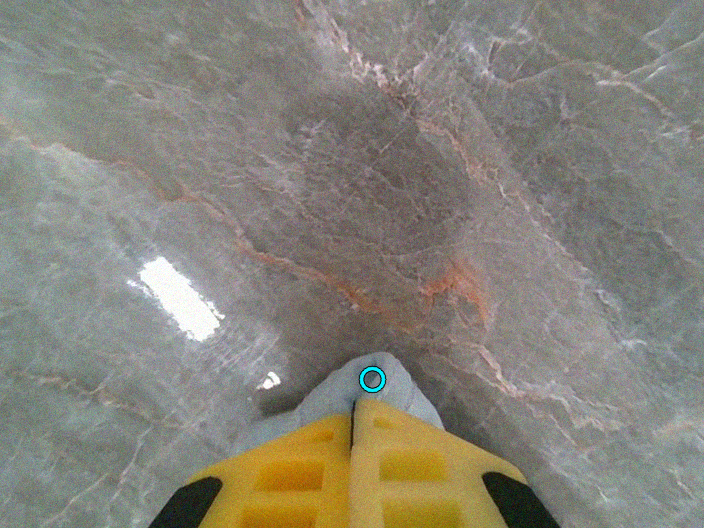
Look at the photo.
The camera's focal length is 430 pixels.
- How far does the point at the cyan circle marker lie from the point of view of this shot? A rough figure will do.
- 0.10 metres.
